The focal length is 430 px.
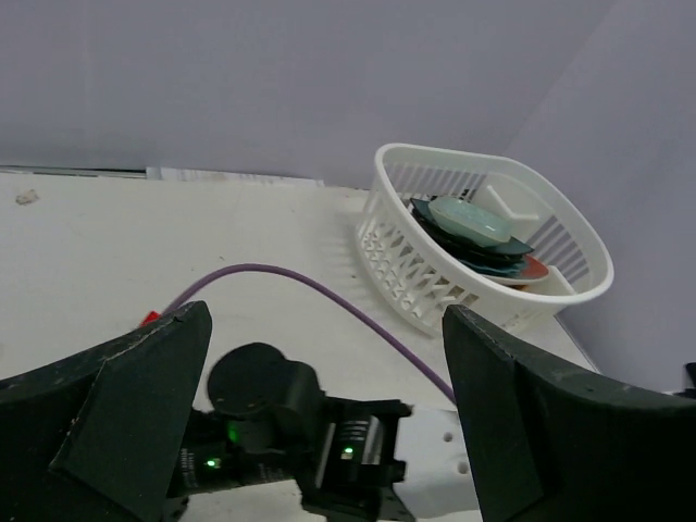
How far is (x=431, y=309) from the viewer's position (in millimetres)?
607

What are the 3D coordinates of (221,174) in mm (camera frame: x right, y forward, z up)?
(-206, 742, 158)

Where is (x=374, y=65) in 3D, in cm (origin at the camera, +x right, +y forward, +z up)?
(5.8, 70.0, 32.9)

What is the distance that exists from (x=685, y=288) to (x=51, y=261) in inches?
36.07

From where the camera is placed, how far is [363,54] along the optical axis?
68.0 cm

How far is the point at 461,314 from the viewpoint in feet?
0.42

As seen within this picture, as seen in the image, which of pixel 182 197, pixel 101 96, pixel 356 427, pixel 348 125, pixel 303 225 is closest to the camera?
pixel 356 427

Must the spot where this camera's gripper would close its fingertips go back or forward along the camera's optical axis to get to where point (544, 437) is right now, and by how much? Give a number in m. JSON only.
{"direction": "back", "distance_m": 0.075}

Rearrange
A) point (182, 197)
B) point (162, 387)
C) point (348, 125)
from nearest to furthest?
point (162, 387) → point (182, 197) → point (348, 125)

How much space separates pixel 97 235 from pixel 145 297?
0.12 metres

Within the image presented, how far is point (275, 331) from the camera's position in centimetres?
56.2

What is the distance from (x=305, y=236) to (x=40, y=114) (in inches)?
16.07

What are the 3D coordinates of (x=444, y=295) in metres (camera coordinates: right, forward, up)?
(0.140, 0.572, -0.040)

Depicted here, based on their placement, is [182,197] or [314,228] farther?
[314,228]

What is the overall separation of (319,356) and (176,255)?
0.24m

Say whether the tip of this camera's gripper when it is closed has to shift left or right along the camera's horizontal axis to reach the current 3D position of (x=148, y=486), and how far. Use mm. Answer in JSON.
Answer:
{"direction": "left", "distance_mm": 42}

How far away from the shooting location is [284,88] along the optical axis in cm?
67.8

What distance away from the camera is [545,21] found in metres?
0.74

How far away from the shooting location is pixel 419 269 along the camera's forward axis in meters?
0.57

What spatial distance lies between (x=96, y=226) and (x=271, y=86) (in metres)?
0.33

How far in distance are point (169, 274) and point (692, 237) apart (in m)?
0.79

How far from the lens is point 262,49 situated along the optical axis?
0.62m

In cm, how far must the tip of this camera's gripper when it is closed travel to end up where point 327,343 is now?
43.6

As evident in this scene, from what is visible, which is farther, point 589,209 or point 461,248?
point 589,209

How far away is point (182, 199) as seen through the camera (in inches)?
26.23

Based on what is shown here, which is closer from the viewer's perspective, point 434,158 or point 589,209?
point 434,158

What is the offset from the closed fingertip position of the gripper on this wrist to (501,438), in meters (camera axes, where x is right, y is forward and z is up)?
(0.041, -0.056, -0.022)
